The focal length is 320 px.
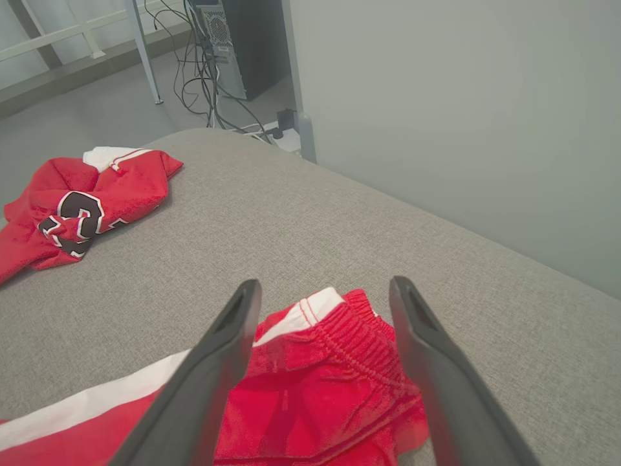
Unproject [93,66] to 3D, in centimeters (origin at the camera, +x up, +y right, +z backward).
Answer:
(66.8, -86.8, -127.4)

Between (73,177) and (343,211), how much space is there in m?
0.30

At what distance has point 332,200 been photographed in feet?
1.15

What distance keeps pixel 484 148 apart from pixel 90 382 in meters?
0.56

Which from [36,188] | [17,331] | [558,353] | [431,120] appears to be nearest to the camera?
[558,353]

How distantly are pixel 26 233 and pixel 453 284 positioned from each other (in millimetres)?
412

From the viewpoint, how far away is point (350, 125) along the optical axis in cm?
68.3

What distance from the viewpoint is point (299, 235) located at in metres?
0.31

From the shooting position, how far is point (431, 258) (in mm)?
285

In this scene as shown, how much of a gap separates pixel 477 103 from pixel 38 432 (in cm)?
58.5

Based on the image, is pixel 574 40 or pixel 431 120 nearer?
pixel 574 40

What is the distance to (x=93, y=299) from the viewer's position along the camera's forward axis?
0.28m

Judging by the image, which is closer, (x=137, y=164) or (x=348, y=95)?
(x=137, y=164)

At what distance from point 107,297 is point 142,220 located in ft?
0.32

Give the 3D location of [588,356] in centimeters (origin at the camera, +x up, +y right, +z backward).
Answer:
(-8.7, 19.5, -21.4)

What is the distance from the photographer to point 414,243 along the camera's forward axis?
0.30 metres

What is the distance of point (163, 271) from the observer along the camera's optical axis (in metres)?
0.29

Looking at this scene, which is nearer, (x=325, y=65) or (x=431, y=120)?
(x=431, y=120)

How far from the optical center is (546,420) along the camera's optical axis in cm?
18.7

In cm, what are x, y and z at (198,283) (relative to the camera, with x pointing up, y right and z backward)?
(-4.4, -9.6, -28.0)

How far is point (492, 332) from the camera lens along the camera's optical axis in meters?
0.23

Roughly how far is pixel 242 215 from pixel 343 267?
0.13 metres

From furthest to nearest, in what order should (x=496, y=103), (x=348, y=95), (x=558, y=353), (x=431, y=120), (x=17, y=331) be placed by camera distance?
(x=348, y=95) > (x=431, y=120) > (x=496, y=103) > (x=17, y=331) > (x=558, y=353)
